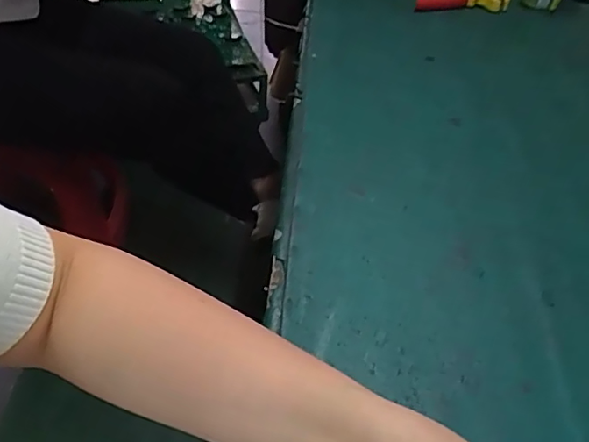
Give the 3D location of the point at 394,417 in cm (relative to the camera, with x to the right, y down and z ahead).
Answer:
(5.2, 10.3, 28.1)

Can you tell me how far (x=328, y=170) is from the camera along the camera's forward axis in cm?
61.4

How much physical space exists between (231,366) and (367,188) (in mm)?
345

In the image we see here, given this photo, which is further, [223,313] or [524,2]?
[524,2]

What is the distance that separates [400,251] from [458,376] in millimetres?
144

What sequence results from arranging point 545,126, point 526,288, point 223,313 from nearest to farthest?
point 223,313 < point 526,288 < point 545,126

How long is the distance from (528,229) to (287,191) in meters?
0.248

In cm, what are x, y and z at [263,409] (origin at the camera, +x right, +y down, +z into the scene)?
(-1.7, 10.2, 28.8)

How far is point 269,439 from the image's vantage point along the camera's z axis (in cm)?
28.7

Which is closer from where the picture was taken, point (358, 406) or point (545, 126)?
point (358, 406)

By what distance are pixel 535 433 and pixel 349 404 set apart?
20.4 centimetres

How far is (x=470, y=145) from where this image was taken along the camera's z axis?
0.665 meters

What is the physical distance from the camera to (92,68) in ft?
3.301

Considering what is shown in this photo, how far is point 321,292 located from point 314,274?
23 millimetres

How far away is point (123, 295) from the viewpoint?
1.027 ft

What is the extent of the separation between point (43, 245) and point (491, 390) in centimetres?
34.5

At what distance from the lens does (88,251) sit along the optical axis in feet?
1.087

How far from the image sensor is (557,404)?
1.381 ft

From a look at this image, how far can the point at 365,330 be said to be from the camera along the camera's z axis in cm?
45.9

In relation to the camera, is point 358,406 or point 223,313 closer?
point 358,406

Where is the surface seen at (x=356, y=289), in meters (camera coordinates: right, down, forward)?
(0.056, 0.063, 0.491)

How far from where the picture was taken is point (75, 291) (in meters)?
0.311

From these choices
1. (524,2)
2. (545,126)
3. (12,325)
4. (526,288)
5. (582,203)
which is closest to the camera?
(12,325)
